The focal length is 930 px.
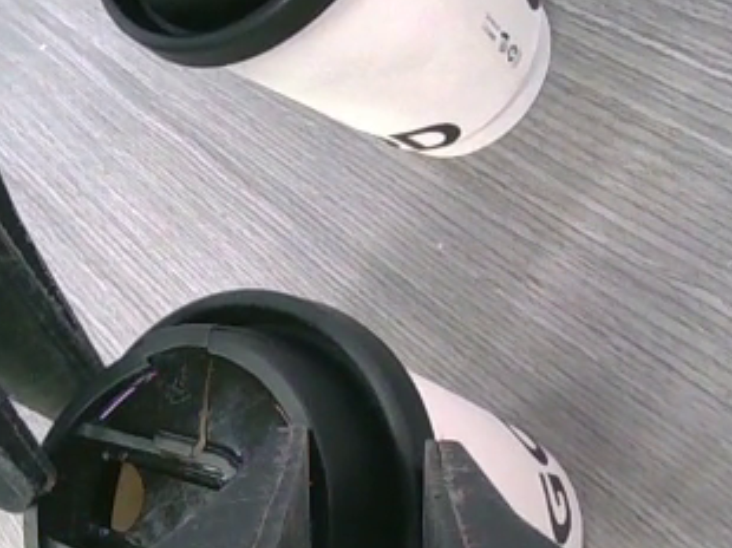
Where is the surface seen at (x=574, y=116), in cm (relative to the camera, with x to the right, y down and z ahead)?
(6.1, -4.5, 27.2)

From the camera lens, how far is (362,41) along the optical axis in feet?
0.693

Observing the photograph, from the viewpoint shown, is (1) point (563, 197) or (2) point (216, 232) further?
(2) point (216, 232)

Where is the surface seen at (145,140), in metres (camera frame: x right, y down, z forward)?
(-0.088, -0.052, 0.375)

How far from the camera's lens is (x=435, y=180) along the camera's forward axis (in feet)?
0.962

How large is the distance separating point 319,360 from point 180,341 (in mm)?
26

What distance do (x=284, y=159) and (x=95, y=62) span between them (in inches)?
4.89

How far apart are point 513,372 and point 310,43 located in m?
0.111

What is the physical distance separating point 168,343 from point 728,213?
151 mm

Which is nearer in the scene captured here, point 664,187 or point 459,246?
point 664,187

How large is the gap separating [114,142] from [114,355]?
0.294 ft

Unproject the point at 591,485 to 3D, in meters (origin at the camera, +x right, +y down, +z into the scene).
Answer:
(0.060, 0.056, 0.242)

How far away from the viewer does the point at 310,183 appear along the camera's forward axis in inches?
12.65

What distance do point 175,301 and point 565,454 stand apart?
0.162 metres

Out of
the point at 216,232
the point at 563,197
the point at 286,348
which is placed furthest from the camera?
the point at 216,232

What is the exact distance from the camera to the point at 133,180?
37.3 cm

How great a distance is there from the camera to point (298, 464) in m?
0.133

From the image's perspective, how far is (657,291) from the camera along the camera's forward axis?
0.245 m

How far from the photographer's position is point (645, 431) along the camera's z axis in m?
0.238

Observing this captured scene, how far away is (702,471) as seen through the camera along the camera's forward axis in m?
0.227

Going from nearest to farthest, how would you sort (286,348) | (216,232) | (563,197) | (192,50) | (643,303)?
(286,348) → (192,50) → (643,303) → (563,197) → (216,232)

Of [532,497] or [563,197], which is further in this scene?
[563,197]

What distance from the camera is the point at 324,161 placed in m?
0.320
